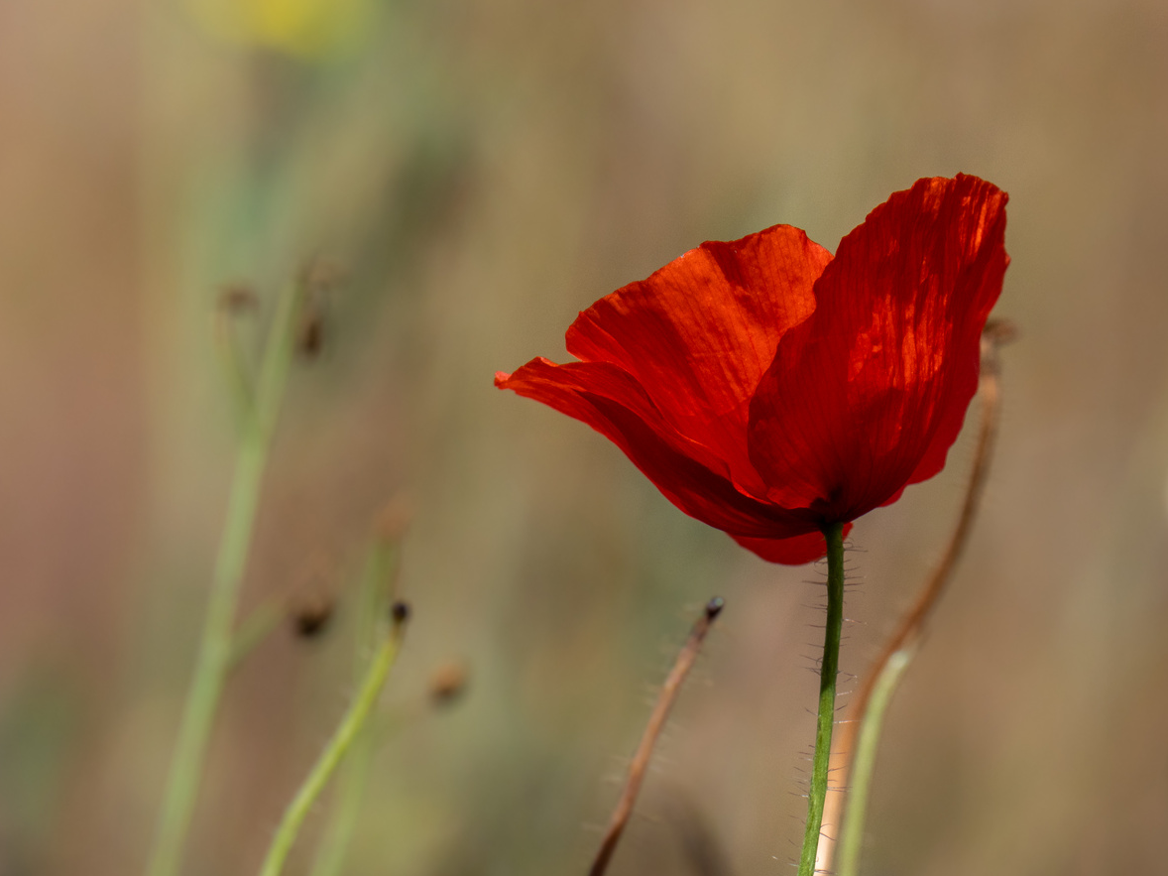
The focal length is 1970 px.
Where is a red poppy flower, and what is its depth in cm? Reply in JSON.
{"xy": [791, 364], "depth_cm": 21.7}
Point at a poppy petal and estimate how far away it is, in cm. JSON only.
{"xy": [883, 353], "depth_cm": 22.0}
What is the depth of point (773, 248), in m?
0.223
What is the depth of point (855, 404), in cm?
22.2
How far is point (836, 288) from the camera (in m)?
0.214
